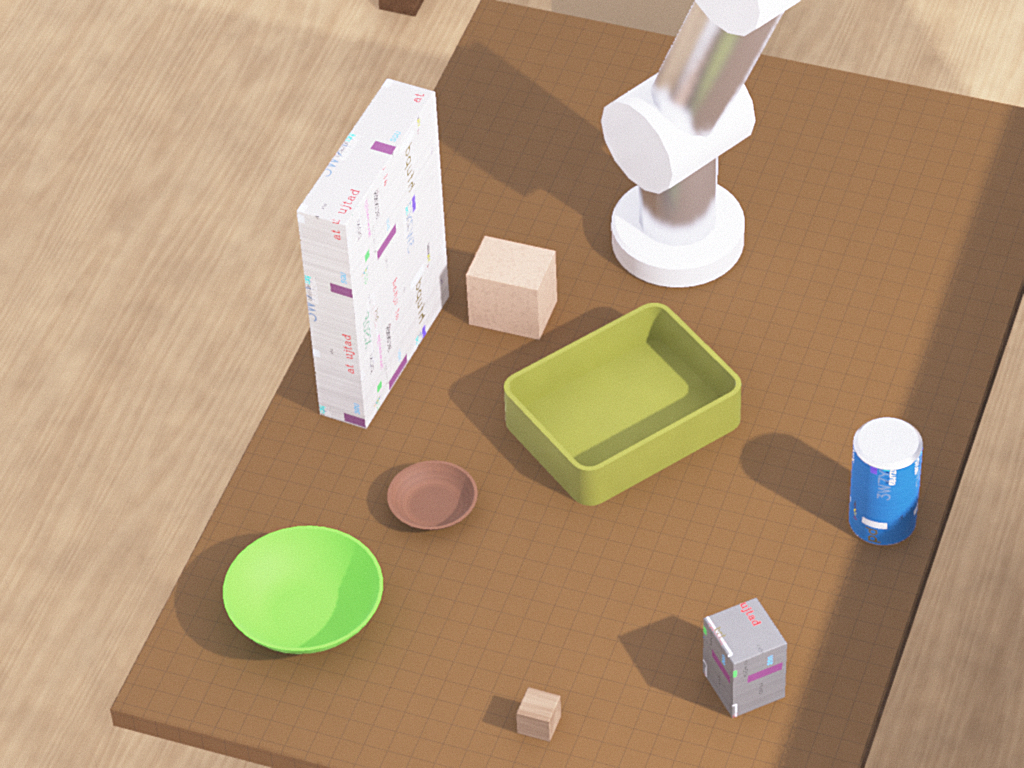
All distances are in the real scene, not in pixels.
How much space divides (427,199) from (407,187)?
0.067 m

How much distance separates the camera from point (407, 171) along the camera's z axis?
3367mm

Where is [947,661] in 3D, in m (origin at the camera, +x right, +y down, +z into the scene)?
(0.512, 0.327, 4.014)

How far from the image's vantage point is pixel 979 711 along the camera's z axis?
3963mm

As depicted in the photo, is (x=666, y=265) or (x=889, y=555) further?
(x=666, y=265)

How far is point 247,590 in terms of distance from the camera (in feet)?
10.858

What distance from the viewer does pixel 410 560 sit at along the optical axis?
10.992 ft

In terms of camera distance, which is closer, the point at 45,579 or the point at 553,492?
the point at 553,492

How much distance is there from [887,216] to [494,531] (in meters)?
0.598

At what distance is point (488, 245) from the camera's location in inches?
139.12

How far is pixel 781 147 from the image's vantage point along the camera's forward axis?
372.6cm

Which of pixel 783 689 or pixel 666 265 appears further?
pixel 666 265

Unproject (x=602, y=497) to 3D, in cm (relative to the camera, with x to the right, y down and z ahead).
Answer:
(9.0, 11.3, 338.7)

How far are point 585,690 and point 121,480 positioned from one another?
1.169m

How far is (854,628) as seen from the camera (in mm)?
3274

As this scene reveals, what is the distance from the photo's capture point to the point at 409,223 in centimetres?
341.5

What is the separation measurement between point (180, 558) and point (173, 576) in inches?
1.14
